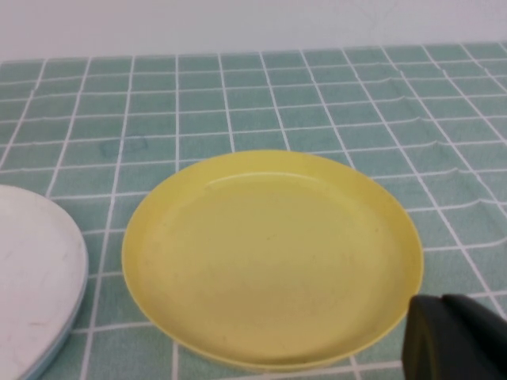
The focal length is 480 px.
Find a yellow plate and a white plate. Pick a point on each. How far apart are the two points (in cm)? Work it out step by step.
Yellow plate: pixel (273, 260), depth ≈ 31.6 cm
White plate: pixel (43, 248), depth ≈ 32.1 cm
Offset across the image ≈ 15.4 cm
Depth offset = 32.1 − 31.6 = 0.5 cm
Total distance = √(offset across the image² + depth offset²) = √(15.4² + 0.5²) = 15.4 cm
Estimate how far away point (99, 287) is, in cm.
29.9
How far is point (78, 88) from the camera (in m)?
0.469
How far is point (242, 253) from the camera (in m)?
0.320
